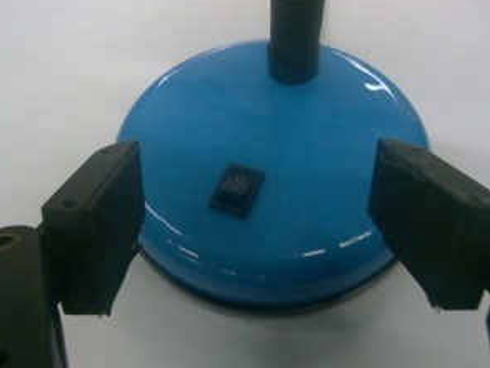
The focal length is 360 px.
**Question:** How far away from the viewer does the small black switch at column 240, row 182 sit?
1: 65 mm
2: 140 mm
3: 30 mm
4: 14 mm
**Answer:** 2

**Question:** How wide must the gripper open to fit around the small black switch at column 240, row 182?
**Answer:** 15 mm

